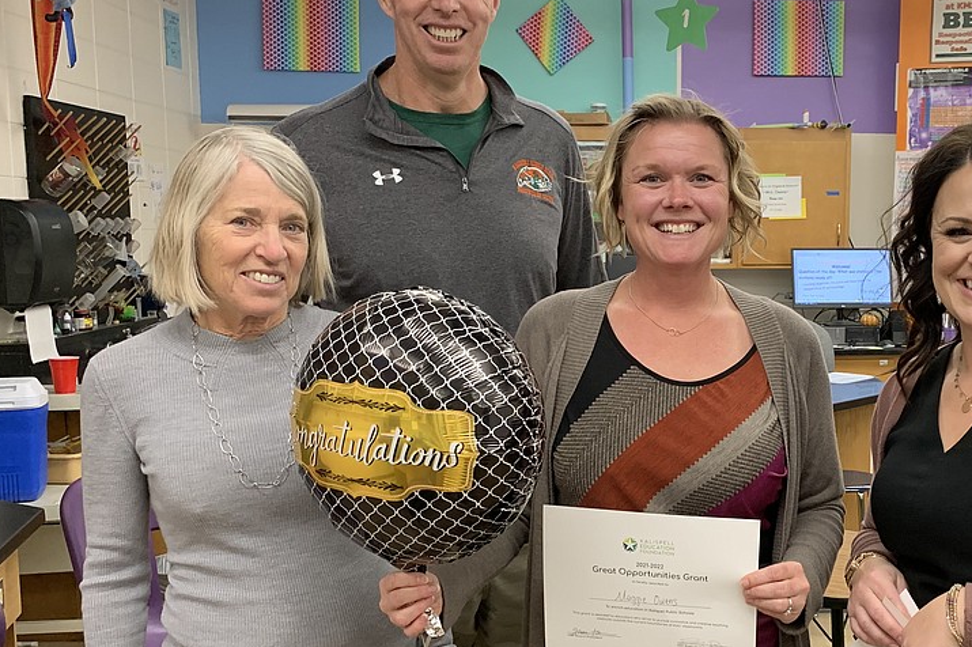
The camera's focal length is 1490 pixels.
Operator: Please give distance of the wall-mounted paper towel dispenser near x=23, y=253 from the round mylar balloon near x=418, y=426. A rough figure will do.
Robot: 3.4 metres
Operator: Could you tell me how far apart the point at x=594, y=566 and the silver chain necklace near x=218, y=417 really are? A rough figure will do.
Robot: 0.6 metres
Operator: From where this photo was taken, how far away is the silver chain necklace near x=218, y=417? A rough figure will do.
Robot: 2.2 metres
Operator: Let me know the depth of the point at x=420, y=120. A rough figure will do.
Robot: 2.7 metres
